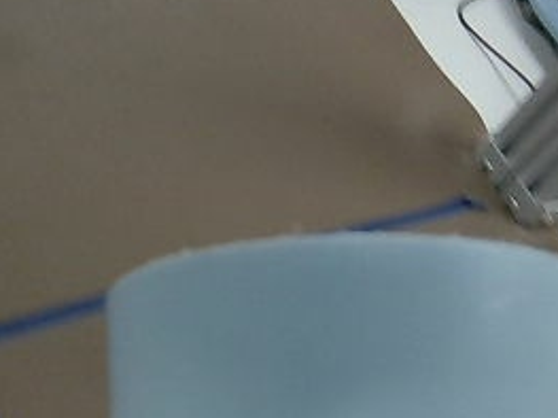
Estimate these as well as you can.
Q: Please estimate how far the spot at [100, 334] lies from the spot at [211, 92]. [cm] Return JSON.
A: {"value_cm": 19.8}
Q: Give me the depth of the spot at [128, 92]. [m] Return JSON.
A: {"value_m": 0.603}
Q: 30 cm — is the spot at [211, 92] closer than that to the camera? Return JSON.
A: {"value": false}
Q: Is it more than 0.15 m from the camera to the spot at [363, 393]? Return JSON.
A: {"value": false}
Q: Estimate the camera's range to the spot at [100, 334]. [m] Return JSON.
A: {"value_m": 0.497}
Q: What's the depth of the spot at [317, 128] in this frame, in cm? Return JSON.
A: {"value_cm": 64.7}
